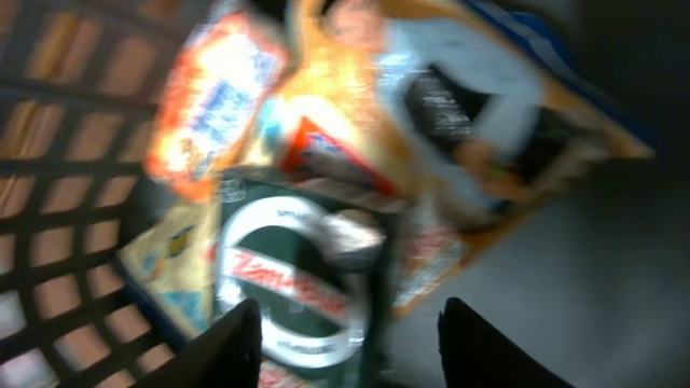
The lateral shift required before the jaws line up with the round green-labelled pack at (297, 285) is 0.6 inches to the left.
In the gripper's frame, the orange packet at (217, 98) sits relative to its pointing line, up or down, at 1.8 inches up.
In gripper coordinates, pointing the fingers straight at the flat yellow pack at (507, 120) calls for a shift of 1.7 inches to the right and 1.9 inches up.
